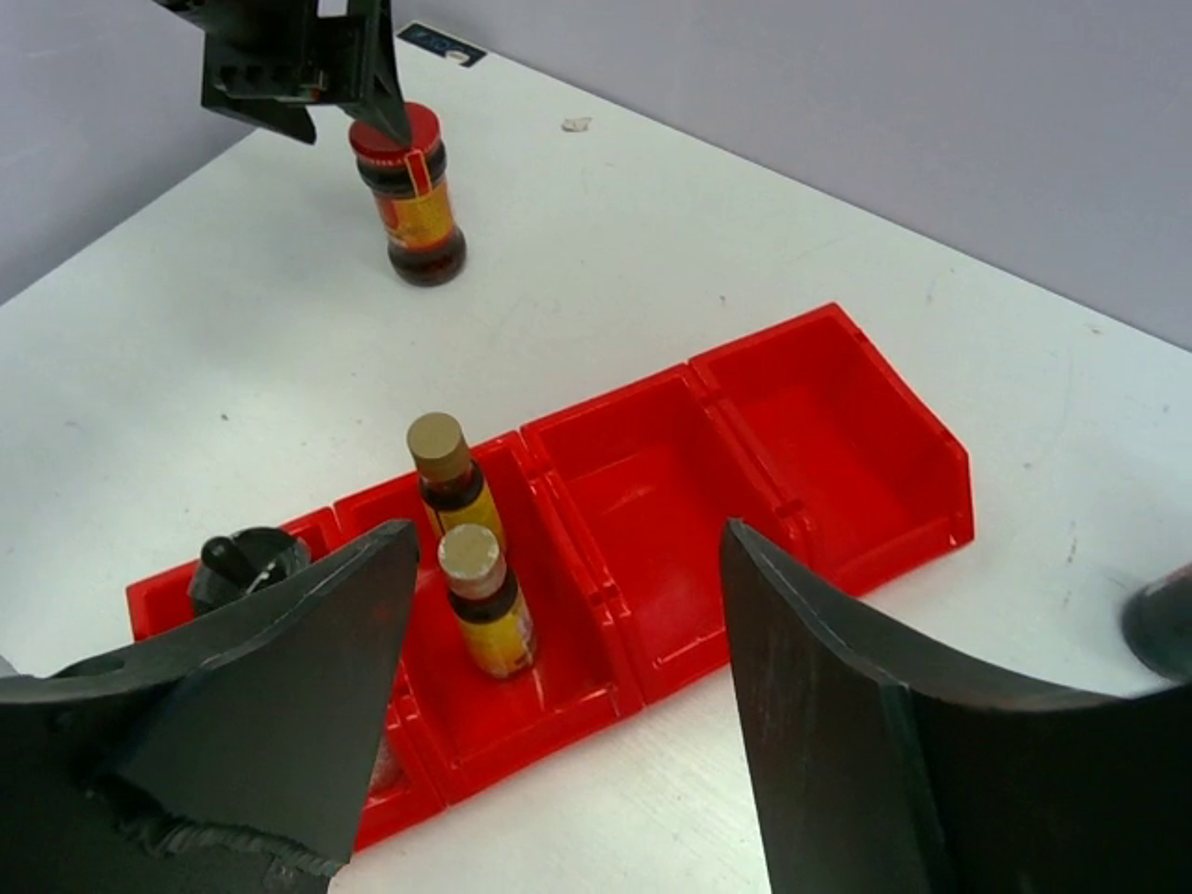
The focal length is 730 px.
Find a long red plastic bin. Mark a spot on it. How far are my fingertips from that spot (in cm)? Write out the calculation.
Where the fingertips would meet: pixel (565, 539), depth ≈ 14.9 cm
Long red plastic bin: pixel (788, 429), depth ≈ 54.6 cm
Ahead = object depth - fingertip depth = 54.6 - 14.9 = 39.7 cm
Right of the fingertips ≈ 15.0 cm
Down from the fingertips ≈ -3.8 cm
Straight-line distance = √(ahead² + right² + down²) = √(39.7² + 15.0² + (-3.8)²) = 42.6 cm
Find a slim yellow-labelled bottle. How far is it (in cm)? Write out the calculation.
Position in the image: (457, 494)
Opposite edges: (423, 496), (483, 475)
Span in the image = √((483 - 423)² + (496 - 475)²) = 64 px
True span ≈ 3.5 cm
Distance = focal length × true span / span in the image = 730 × 3.5 / 64 = 39.9 cm
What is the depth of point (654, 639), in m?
0.47
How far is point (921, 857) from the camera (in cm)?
6.4
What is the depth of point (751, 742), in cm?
12.2
